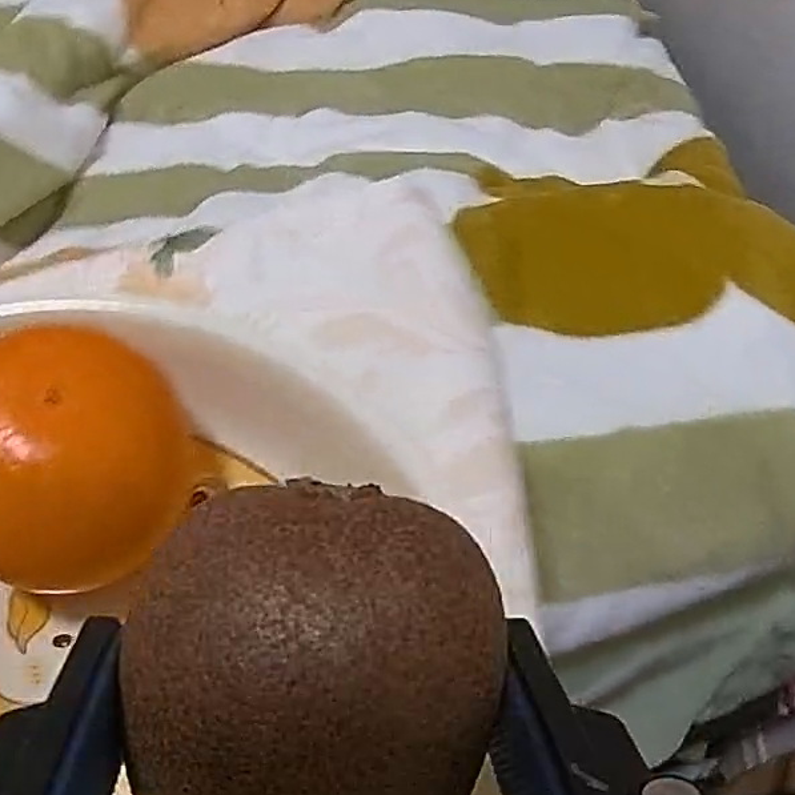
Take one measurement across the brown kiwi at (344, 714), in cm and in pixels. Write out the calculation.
True size ≈ 5.0 cm
Opposite edges: (122, 636), (482, 763)
Size in pixels = √((482 − 122)² + (763 − 636)²) = 382 px
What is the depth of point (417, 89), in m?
0.59
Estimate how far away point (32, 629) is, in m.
0.18
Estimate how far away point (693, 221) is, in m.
0.38
